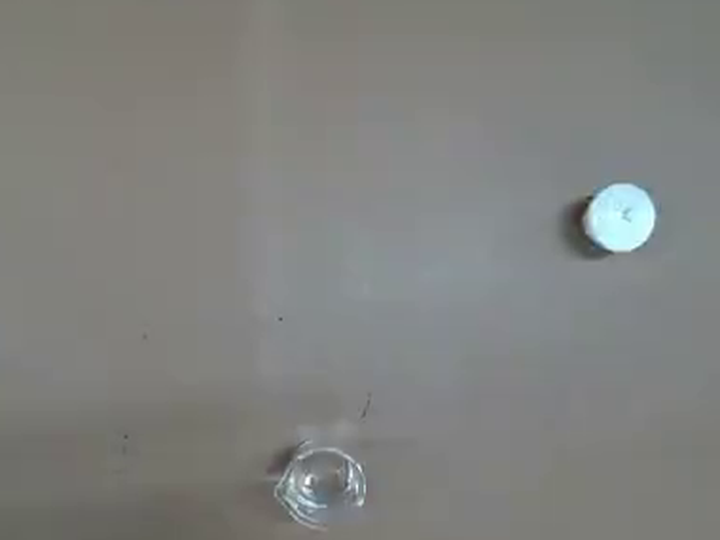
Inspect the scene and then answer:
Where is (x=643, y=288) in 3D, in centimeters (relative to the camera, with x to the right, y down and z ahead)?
(22.5, 1.7, 60.6)

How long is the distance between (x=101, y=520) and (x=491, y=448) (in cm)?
31.9

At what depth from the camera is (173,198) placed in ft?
1.923

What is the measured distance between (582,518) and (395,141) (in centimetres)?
33.7

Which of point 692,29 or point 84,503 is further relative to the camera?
point 692,29

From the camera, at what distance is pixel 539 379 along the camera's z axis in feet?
1.946

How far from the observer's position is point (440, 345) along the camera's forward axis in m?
0.590

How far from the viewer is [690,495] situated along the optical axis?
1.946ft

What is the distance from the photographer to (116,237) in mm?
580

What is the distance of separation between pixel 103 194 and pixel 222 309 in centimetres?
13.4

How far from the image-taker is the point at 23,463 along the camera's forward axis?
558 mm

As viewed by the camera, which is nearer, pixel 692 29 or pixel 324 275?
pixel 324 275

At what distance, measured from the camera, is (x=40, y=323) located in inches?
22.40

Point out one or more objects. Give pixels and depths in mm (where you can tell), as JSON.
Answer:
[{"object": "beaker", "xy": [321, 486]}, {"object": "small white bottle", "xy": [616, 218], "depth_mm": 581}]

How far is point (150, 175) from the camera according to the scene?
586 millimetres

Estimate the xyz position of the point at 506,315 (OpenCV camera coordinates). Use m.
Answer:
(0.116, 0.037, 0.596)

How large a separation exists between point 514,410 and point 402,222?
0.174m
